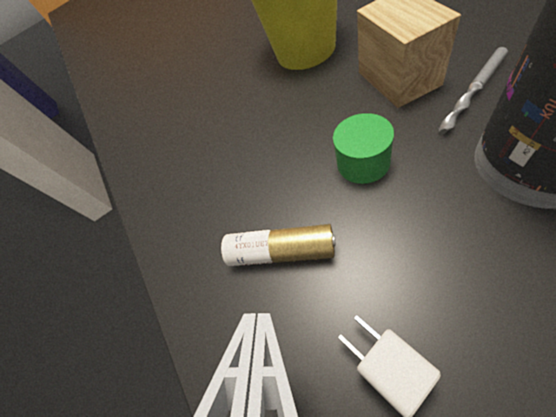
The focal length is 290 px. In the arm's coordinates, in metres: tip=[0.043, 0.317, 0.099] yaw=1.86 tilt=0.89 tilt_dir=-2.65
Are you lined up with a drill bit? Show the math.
Drill bit: at (473, 89)
Spot straight below the gripper: (295, 343)
Error right in the picture ≈ 0.142 m
Error up in the picture ≈ 0.162 m
Picture right, in the arm's axes = (cos(yaw), sin(yaw)) = (cos(1.86), sin(1.86)) = (-0.285, 0.958)
Picture up, in the arm's axes = (-sin(yaw), cos(yaw)) = (-0.958, -0.285)
Move = error right · picture right + error up · picture up = 0.142 · (-0.285, 0.958) + 0.162 · (-0.958, -0.285) = (-0.196, 0.090) m
Goal = tip + move = (0.043, 0.317) + (-0.196, 0.090) = (-0.153, 0.407) m
Distance to move = √((-0.196)² + 0.090²) = 0.216 m
Lined up (within 0.02 m)? 0.216 ≥ 0.02, so no
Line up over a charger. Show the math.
Charger: at (396, 371)
Spot straight below the gripper: (295, 343)
Error right in the picture ≈ 0.049 m
Error up in the picture ≈ -0.015 m
Picture right, in the arm's axes = (cos(yaw), sin(yaw)) = (cos(1.86), sin(1.86)) = (-0.285, 0.958)
Picture up, in the arm's axes = (-sin(yaw), cos(yaw)) = (-0.958, -0.285)
Move = error right · picture right + error up · picture up = 0.049 · (-0.285, 0.958) + (-0.015) · (-0.958, -0.285) = (0.000, 0.051) m
Goal = tip + move = (0.043, 0.317) + (0.000, 0.051) = (0.043, 0.368) m
Distance to move = √(0.000² + 0.051²) = 0.051 m
Lined up to begin with (within 0.02 m)? 0.051 ≥ 0.02, so no
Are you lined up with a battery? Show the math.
Battery: at (279, 245)
Spot straight below the gripper: (295, 343)
Error right in the picture ≈ -0.004 m
Error up in the picture ≈ 0.053 m
Picture right, in the arm's axes = (cos(yaw), sin(yaw)) = (cos(1.86), sin(1.86)) = (-0.285, 0.958)
Picture up, in the arm's axes = (-sin(yaw), cos(yaw)) = (-0.958, -0.285)
Move = error right · picture right + error up · picture up = -0.004 · (-0.285, 0.958) + 0.053 · (-0.958, -0.285) = (-0.050, -0.019) m
Goal = tip + move = (0.043, 0.317) + (-0.050, -0.019) = (-0.007, 0.298) m
Distance to move = √((-0.050)² + (-0.019)²) = 0.053 m
Lined up (within 0.02 m)? 0.053 ≥ 0.02, so no
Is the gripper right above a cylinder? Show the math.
Cylinder: at (363, 148)
Spot straight below the gripper: (295, 343)
Error right in the picture ≈ 0.055 m
Error up in the picture ≈ 0.108 m
Picture right, in the arm's axes = (cos(yaw), sin(yaw)) = (cos(1.86), sin(1.86)) = (-0.285, 0.958)
Picture up, in the arm's axes = (-sin(yaw), cos(yaw)) = (-0.958, -0.285)
Move = error right · picture right + error up · picture up = 0.055 · (-0.285, 0.958) + 0.108 · (-0.958, -0.285) = (-0.119, 0.022) m
Goal = tip + move = (0.043, 0.317) + (-0.119, 0.022) = (-0.076, 0.339) m
Distance to move = √((-0.119)² + 0.022²) = 0.121 m
Lined up (within 0.02 m)? 0.121 ≥ 0.02, so no
